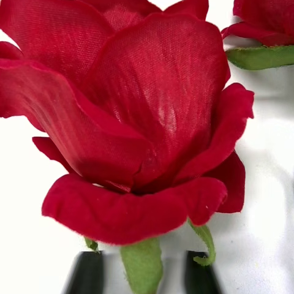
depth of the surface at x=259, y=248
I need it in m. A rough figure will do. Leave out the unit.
0.11
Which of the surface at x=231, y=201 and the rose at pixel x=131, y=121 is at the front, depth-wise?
rose at pixel x=131, y=121
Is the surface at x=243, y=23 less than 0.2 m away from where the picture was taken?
Yes.
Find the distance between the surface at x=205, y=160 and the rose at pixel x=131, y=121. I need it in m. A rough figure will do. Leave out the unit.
0.02
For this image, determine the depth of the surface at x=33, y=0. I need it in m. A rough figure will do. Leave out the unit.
0.06
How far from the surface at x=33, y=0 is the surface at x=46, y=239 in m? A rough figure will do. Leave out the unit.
0.10
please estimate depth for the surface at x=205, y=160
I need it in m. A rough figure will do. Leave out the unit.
0.06
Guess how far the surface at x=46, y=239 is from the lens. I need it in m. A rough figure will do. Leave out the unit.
0.11
